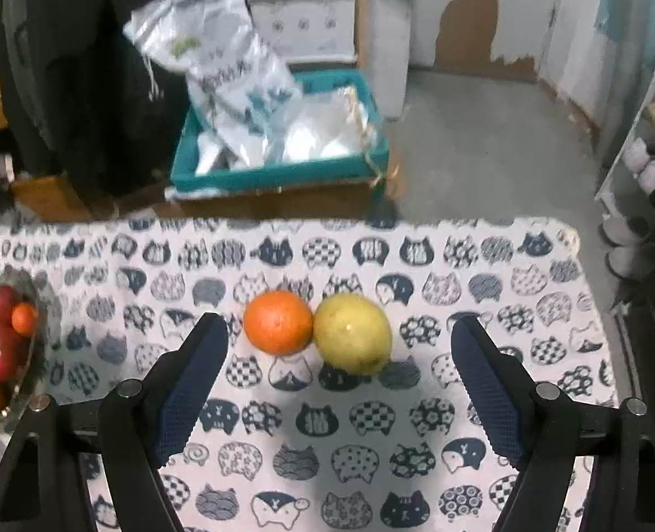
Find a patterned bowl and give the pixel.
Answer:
[40, 311]

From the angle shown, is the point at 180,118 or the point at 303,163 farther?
the point at 180,118

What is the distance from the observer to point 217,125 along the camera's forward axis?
0.53 m

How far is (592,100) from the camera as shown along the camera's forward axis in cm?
105.9

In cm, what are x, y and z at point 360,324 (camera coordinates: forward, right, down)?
(27.9, 2.7, 4.8)

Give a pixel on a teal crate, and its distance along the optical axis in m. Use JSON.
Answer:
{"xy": [287, 172], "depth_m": 0.499}

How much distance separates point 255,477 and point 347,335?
0.508ft

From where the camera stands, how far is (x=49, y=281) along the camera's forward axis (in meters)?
0.37

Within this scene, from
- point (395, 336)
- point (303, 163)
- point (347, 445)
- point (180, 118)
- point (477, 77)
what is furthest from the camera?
point (477, 77)

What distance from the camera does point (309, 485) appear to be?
0.25m

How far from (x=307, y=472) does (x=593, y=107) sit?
1.69 m

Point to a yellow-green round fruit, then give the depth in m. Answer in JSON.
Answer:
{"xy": [352, 340], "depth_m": 0.275}

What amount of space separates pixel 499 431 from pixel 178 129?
70.8 cm

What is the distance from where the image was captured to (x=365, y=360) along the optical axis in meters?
0.27

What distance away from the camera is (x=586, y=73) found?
1033 mm

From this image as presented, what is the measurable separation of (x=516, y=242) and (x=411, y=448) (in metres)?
0.26

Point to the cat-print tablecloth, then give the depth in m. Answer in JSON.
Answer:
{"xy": [354, 473], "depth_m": 0.260}

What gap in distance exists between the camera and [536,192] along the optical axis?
0.93m

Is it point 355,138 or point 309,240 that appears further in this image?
point 355,138

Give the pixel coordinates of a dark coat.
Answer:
(75, 10)

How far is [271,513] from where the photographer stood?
0.775ft

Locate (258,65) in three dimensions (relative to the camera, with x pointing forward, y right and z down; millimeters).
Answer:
(542, -129, -361)
